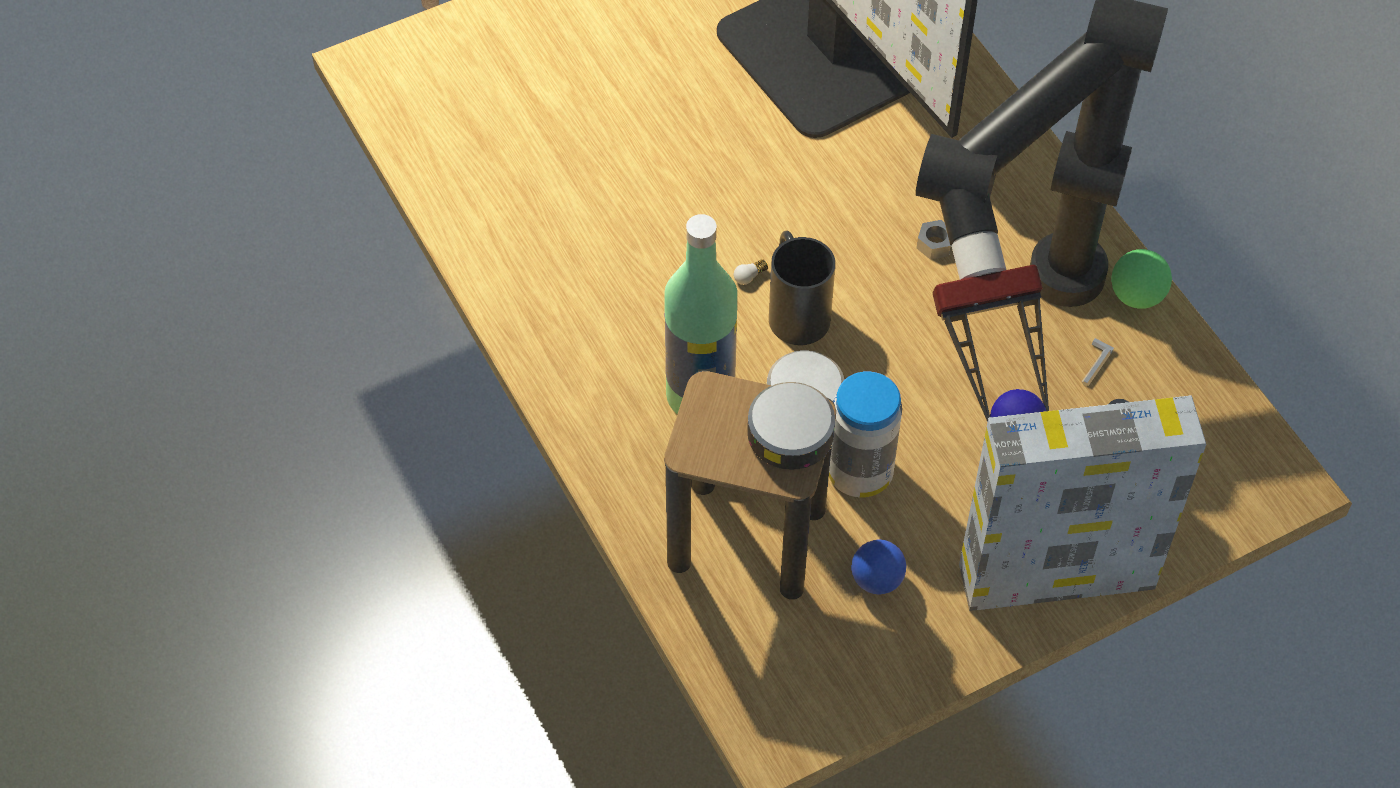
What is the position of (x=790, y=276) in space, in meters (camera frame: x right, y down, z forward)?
(0.101, -0.132, 2.555)

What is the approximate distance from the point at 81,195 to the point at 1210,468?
1.841m

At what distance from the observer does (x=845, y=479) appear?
241.8 centimetres

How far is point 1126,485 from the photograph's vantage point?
2.191 metres

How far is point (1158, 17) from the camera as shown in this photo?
90.00 inches

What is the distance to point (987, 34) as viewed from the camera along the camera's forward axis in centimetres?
365.9

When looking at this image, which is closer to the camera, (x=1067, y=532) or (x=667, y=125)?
(x=1067, y=532)

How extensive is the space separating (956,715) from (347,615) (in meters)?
0.826

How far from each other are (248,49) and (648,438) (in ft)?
4.780

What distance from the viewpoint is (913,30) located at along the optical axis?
252.3 cm

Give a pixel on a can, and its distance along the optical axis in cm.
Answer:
(791,425), 221.4 cm

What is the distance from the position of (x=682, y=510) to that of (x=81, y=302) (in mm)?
1422

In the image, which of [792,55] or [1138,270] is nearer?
[1138,270]

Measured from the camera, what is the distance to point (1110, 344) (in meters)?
2.556

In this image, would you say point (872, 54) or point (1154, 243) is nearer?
point (872, 54)

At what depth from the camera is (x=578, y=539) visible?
10.322 feet

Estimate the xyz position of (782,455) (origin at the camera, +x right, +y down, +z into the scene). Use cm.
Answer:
(8.0, 5.9, 220.2)

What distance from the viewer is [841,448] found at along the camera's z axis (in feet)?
7.798

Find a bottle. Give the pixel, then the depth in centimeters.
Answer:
(699, 313), 233.6 centimeters
